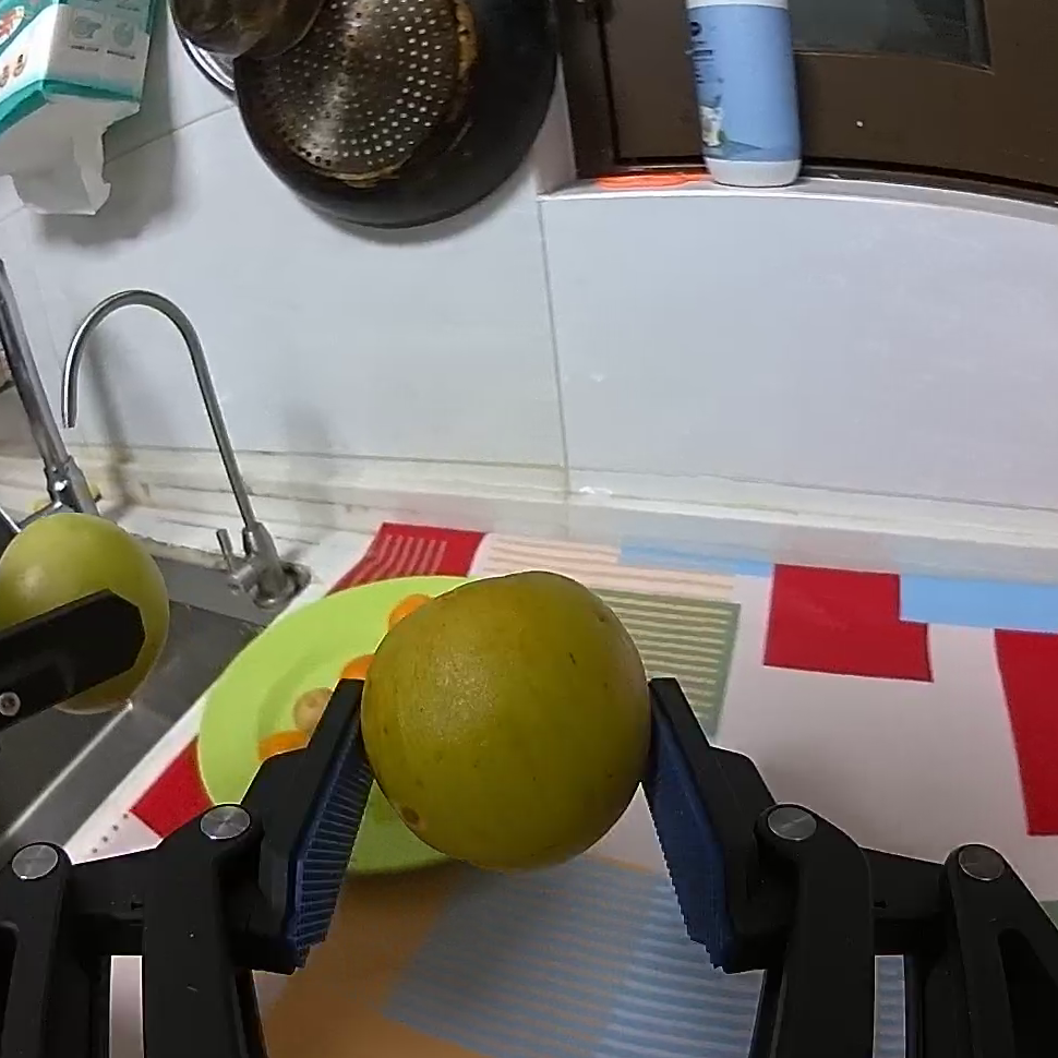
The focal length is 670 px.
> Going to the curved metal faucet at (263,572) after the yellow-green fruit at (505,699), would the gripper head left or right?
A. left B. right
A
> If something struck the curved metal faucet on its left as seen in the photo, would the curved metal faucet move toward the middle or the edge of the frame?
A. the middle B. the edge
A
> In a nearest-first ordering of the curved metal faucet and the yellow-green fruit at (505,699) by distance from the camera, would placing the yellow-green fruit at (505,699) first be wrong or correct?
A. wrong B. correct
B
